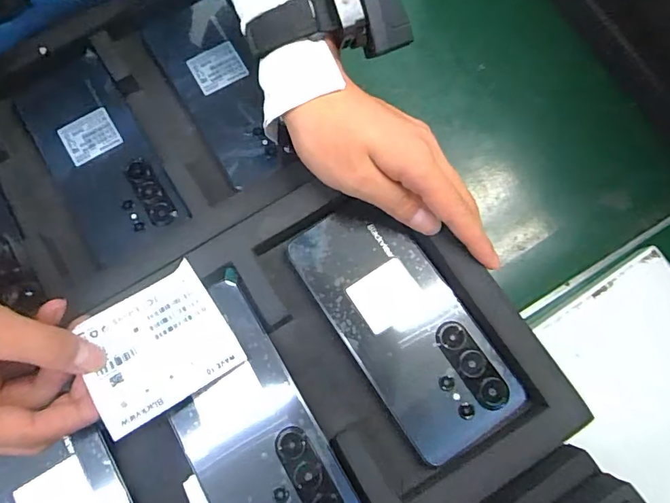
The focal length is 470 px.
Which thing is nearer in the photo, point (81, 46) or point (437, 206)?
point (437, 206)

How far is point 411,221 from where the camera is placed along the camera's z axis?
302 mm

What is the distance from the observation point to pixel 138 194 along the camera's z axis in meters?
0.361

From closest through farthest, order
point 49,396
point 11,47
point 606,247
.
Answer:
1. point 49,396
2. point 11,47
3. point 606,247

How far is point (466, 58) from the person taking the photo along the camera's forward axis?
1.530ft

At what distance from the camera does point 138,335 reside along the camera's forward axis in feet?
0.933

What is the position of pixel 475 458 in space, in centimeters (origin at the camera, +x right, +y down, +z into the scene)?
(8.4, 12.4, 27.9)

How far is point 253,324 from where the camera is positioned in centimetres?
30.6

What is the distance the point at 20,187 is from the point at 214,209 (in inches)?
6.25

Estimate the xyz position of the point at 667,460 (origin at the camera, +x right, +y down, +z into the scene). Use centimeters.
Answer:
(31.9, 20.0, 44.8)

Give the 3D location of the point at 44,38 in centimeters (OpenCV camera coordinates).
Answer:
(-22.9, -16.8, 36.8)

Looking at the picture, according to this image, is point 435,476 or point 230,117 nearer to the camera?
point 435,476

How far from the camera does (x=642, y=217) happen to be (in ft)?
1.348

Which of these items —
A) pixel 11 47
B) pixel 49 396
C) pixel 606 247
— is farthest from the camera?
pixel 606 247

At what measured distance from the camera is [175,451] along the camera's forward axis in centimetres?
29.6

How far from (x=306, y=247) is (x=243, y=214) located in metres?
0.061

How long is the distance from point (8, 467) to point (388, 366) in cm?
24.2

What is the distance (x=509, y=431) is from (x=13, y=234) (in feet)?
1.235

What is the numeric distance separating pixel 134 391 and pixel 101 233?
14.7cm

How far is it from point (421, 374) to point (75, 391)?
0.673 feet

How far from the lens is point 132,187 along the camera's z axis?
362 mm

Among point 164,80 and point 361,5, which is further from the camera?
point 164,80

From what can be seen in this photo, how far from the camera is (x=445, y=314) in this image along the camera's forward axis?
0.302 metres
